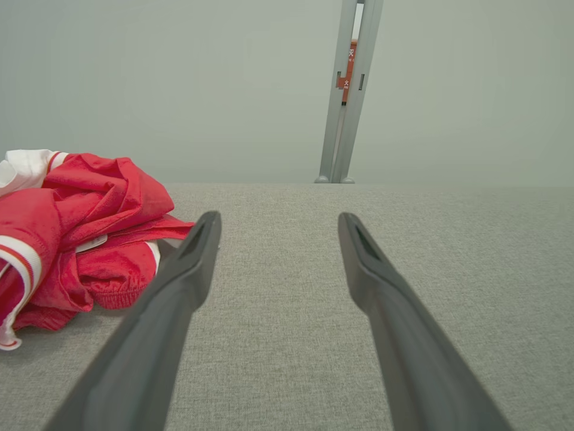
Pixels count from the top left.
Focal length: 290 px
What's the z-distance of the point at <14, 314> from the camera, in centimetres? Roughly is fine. Looking through the camera, the point at <14, 314> is about 18 centimetres away.
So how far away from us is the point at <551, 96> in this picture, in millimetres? Seen from the camera, the point at <551, 96> lies at a depth of 735 millimetres.
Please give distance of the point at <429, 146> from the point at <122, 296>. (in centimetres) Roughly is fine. The estimated distance from the point at <122, 296> to the point at <429, 146> is 79 centimetres.
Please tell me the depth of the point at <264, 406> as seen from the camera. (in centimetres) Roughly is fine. The camera sees the point at <264, 406> at a depth of 19 centimetres.
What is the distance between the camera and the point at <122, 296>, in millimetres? The point at <122, 296> lies at roughly 219 millimetres from the camera.
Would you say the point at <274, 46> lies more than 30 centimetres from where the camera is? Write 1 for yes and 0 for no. 1
